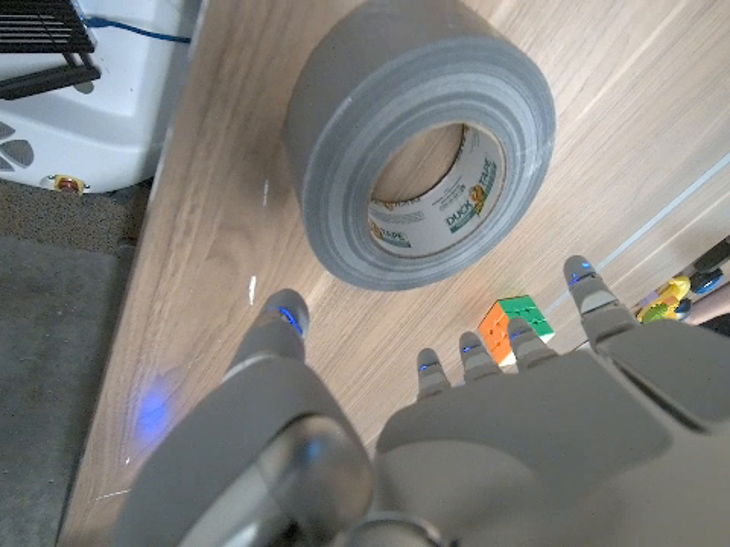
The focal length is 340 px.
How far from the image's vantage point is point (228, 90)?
168 millimetres

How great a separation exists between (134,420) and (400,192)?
310 millimetres

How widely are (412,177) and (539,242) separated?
0.591 ft

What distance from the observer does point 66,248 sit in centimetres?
112.7

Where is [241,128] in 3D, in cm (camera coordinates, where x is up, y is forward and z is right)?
(6.5, 18.1, -5.9)

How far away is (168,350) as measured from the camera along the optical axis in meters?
0.282

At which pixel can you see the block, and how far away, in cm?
[495, 330], 39.2 cm

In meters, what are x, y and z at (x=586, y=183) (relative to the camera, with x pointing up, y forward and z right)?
(0.076, 0.282, 0.201)

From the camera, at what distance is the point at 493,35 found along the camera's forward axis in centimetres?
12.9

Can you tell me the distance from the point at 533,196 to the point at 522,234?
0.124 meters

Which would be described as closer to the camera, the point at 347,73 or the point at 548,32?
the point at 347,73

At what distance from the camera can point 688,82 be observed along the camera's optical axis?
23.2cm

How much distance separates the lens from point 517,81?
0.139 m

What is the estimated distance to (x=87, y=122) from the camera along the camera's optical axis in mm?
668

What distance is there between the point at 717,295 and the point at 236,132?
1.349 metres

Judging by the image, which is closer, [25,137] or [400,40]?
[400,40]

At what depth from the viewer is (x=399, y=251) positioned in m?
0.202

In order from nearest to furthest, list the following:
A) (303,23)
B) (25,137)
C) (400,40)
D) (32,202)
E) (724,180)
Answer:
(400,40)
(303,23)
(724,180)
(25,137)
(32,202)
